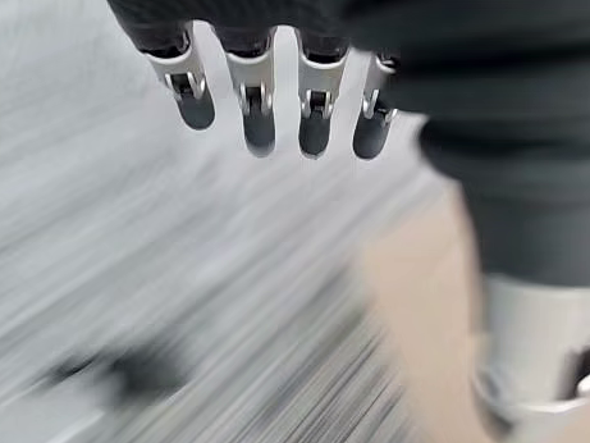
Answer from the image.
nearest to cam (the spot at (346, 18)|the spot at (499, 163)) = spot at (346, 18)
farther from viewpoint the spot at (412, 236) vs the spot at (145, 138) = spot at (145, 138)
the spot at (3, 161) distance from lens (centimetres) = 59.5
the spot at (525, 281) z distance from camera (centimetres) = 12.1
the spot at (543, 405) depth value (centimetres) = 15.5
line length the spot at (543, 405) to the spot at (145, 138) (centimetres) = 68.7
